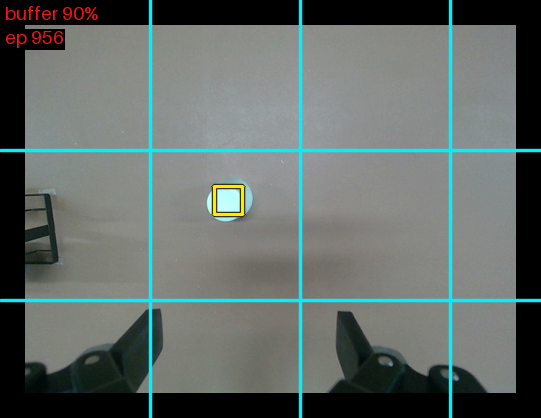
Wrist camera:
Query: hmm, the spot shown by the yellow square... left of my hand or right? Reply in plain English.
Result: Relative to my fingers, the spot shown by the yellow square is on my left.
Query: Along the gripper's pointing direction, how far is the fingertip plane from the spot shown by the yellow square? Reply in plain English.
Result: The gripper's remaining advance to be level with the spot shown by the yellow square is 0.298 meters.
